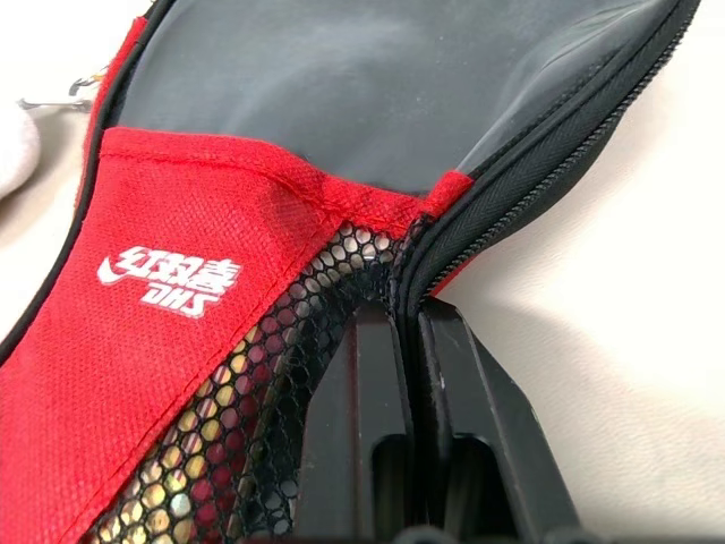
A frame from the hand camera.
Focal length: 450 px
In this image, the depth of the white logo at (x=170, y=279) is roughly 9.8 centimetres.
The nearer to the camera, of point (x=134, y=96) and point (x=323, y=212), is point (x=323, y=212).
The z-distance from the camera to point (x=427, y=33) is 12.9 centimetres.
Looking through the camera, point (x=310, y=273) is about 9.7 centimetres away.
